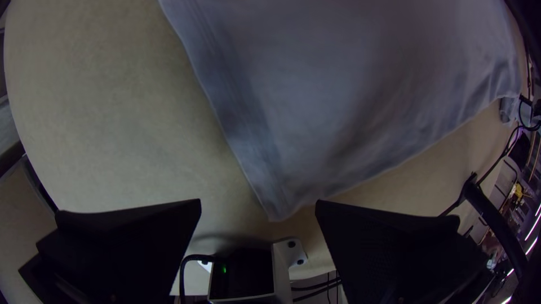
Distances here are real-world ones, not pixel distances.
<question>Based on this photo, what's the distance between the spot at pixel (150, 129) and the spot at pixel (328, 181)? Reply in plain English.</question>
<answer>Around 135 mm.</answer>
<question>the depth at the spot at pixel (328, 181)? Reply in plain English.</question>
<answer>Maybe 143 mm.</answer>
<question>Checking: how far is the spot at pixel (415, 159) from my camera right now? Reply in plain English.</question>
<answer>135 mm from the camera.</answer>
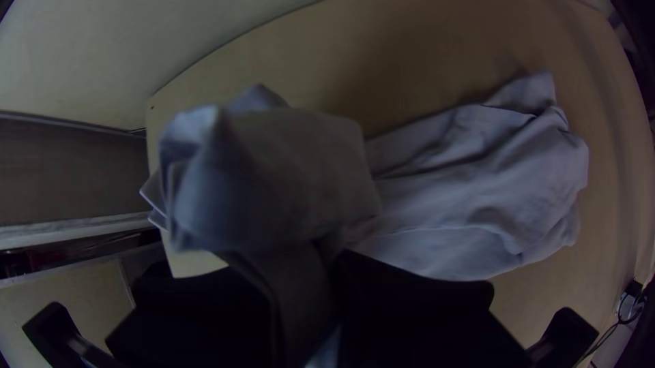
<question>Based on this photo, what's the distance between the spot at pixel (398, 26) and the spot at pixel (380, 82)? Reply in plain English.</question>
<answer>Around 96 mm.</answer>
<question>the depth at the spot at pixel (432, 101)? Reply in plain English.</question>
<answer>Maybe 234 mm.</answer>
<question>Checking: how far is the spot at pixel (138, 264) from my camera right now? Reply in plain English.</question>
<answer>746 mm from the camera.</answer>
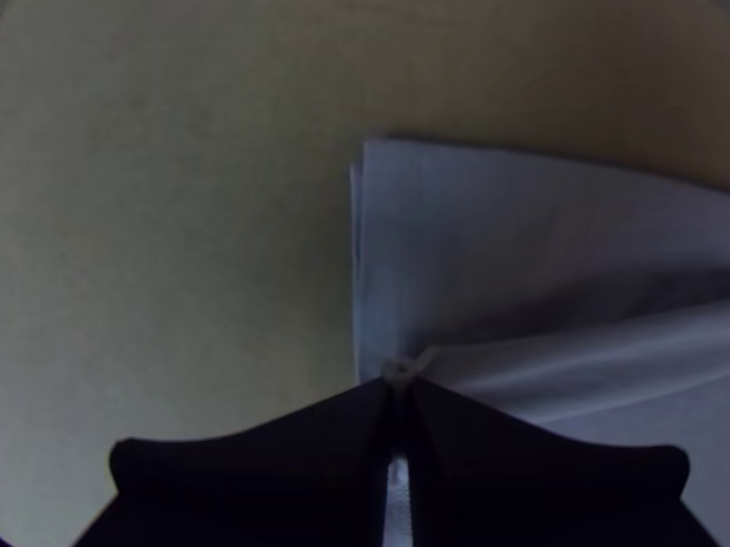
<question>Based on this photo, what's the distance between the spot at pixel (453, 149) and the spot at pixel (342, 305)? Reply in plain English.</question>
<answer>Around 75 mm.</answer>
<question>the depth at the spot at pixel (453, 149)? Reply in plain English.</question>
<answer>Maybe 155 mm.</answer>
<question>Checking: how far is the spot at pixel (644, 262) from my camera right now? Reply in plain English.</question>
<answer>152 mm from the camera.</answer>
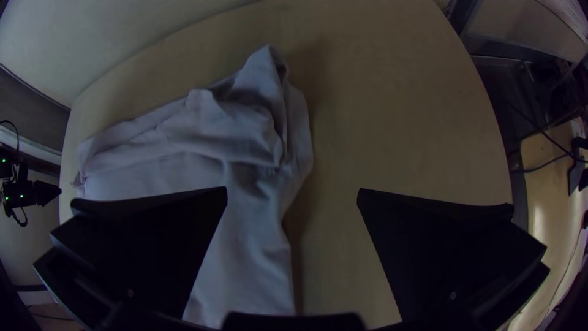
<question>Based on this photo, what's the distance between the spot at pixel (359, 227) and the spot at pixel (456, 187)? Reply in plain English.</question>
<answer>Around 136 mm.</answer>
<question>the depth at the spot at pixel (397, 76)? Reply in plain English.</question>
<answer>Maybe 256 mm.</answer>
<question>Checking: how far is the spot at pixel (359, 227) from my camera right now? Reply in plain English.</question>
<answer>214 mm from the camera.</answer>
